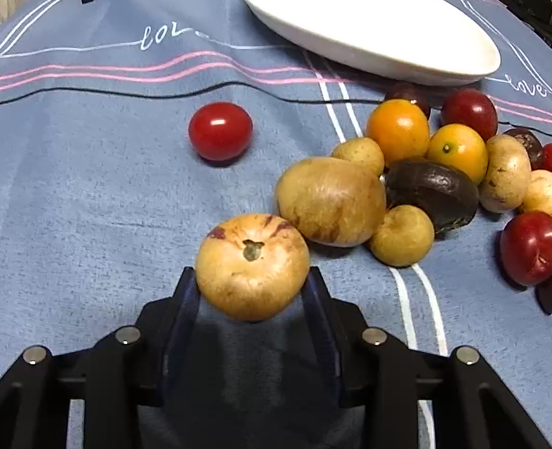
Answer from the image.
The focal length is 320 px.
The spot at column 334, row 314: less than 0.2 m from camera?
yes
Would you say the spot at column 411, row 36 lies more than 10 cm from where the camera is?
yes
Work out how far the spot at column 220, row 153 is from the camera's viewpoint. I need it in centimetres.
approximately 15.1 cm
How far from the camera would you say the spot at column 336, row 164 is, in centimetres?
approximately 12.0 cm
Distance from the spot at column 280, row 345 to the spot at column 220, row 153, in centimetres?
approximately 9.2 cm
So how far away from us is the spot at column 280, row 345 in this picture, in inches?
approximately 4.5 in
